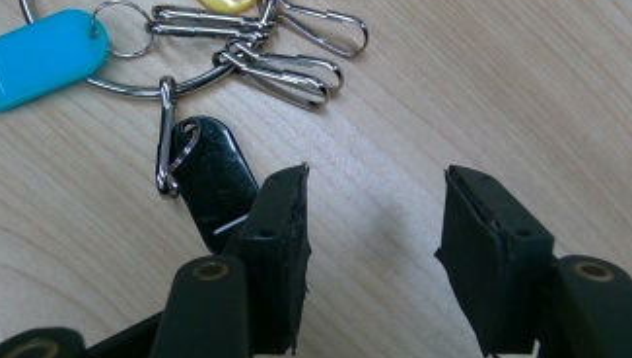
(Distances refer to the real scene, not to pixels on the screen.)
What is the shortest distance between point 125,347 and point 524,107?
13.6 cm

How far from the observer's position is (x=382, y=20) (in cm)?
14.5

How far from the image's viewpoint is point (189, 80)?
13.6 centimetres

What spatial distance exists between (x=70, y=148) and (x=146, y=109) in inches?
0.99

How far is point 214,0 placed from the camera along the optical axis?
14.1 centimetres

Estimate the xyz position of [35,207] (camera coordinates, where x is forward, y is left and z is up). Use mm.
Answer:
(130, 83, -8)

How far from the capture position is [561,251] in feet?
0.44

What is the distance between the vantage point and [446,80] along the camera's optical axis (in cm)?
14.2

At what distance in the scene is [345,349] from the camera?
12.8cm

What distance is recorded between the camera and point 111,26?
141mm

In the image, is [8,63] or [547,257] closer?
[547,257]

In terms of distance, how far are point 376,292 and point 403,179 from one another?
3.7cm

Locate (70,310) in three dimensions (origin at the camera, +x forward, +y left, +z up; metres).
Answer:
(0.126, 0.070, -0.038)

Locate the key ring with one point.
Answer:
(168, 90)

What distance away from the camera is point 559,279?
0.07m

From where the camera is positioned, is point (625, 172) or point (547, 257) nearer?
point (547, 257)

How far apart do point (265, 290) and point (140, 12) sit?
0.369ft
